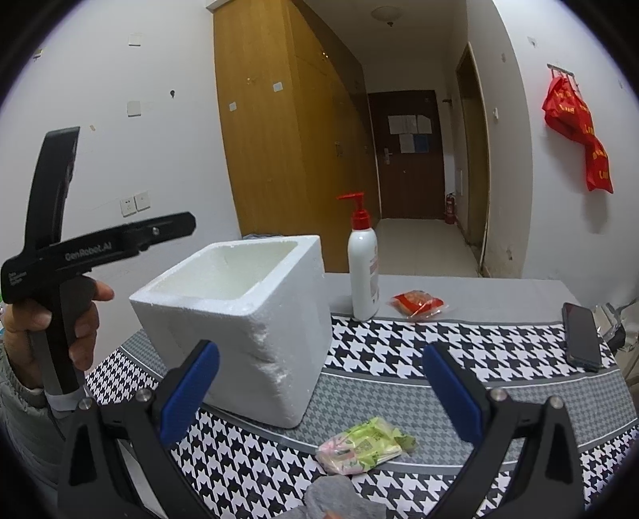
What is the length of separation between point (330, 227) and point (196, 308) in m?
1.673

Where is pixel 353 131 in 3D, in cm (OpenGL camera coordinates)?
(36.0, 150.2, -229.5)

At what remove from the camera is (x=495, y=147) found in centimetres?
124.4

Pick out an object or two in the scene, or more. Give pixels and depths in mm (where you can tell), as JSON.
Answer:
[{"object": "black phone", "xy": [581, 337]}, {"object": "red packet", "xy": [417, 304], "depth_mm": 373}, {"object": "green-and-pink tissue pack", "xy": [364, 445], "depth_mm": 178}]

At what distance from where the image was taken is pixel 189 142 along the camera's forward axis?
118.6 cm

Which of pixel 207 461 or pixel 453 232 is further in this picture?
pixel 453 232

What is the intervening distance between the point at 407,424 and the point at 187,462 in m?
0.251

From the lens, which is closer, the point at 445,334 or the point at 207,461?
the point at 207,461

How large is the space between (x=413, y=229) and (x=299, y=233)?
7.141 feet

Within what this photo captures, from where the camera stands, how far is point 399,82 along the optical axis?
2711 mm

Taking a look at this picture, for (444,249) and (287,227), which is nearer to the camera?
(287,227)

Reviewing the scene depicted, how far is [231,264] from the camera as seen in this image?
1.126 ft

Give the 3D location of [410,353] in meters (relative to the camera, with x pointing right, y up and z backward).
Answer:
(0.125, -0.113, -0.310)

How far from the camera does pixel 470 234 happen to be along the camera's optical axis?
94.66 inches

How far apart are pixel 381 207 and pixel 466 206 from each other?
1553mm

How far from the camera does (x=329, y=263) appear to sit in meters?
1.813

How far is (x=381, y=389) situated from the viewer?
26.6 cm

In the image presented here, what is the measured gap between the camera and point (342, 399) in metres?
0.262
